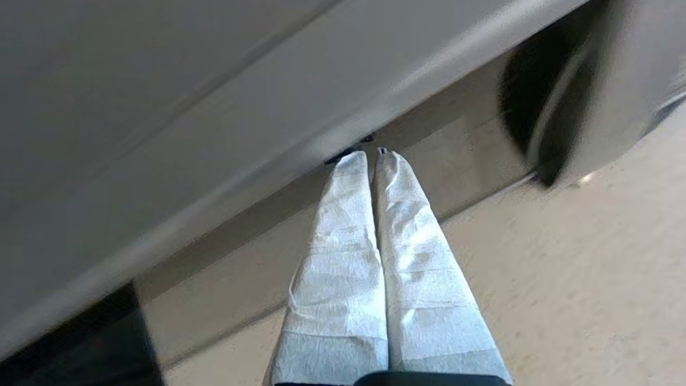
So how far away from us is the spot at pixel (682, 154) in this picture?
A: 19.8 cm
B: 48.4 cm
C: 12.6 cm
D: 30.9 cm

D

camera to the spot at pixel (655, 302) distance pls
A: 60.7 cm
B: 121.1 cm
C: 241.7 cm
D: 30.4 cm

D

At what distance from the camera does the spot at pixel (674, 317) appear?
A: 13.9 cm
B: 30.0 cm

B

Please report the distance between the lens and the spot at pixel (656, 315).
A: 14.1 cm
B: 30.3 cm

B

